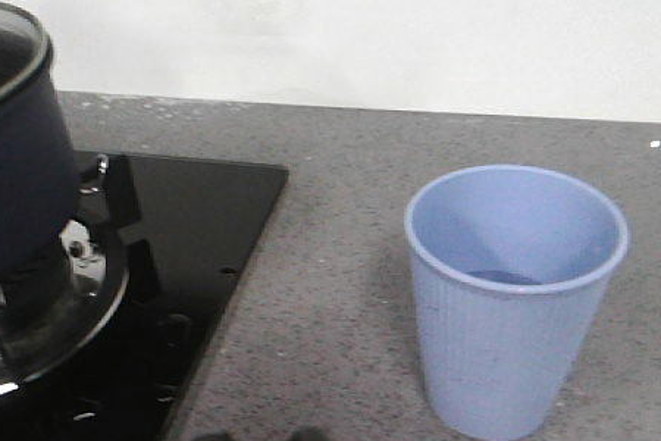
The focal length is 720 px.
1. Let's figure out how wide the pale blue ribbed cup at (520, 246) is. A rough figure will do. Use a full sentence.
A grasp on the pale blue ribbed cup at (520, 246) requires a jaw opening of about 3 in.
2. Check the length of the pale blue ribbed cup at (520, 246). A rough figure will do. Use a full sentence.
The longest visible dimension of the pale blue ribbed cup at (520, 246) is 5 in.
